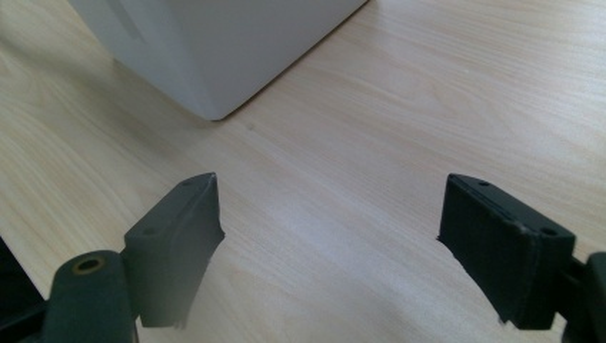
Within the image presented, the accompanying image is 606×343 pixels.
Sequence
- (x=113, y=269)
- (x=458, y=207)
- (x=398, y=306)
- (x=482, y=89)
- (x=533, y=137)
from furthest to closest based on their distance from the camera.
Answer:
1. (x=482, y=89)
2. (x=533, y=137)
3. (x=398, y=306)
4. (x=458, y=207)
5. (x=113, y=269)

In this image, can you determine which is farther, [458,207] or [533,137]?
[533,137]

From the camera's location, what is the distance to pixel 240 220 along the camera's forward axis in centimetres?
17.6

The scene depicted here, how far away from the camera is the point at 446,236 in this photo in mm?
102

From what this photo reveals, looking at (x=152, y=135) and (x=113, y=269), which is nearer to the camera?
(x=113, y=269)

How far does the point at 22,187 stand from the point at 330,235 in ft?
0.679

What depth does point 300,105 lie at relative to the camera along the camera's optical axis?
21.9cm

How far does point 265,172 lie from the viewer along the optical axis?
7.57 inches

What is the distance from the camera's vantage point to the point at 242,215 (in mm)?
178

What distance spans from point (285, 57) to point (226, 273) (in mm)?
151

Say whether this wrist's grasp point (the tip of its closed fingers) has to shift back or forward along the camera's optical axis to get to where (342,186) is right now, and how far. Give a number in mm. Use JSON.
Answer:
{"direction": "forward", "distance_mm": 69}

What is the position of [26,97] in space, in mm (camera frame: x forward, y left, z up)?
(255, 228, 61)

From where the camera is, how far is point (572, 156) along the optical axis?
0.178m

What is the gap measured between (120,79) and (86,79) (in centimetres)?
3.2

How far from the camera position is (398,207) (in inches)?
6.75

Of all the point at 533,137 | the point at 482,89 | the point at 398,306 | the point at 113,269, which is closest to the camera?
the point at 113,269

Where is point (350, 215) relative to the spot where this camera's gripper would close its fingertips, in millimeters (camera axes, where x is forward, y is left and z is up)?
(59, -18, -18)

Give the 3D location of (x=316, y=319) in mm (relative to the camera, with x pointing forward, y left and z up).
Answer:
(145, -7, -70)

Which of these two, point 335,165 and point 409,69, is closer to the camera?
point 335,165

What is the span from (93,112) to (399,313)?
0.252 metres

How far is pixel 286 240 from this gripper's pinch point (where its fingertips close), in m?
0.065

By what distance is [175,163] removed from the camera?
202 millimetres

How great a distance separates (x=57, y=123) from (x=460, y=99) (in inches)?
11.61

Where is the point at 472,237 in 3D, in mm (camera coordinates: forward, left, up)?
(86, -47, -19)

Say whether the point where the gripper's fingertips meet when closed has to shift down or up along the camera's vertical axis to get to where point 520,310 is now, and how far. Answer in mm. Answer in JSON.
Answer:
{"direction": "down", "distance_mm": 26}

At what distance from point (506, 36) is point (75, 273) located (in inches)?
11.59

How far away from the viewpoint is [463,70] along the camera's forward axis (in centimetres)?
22.2
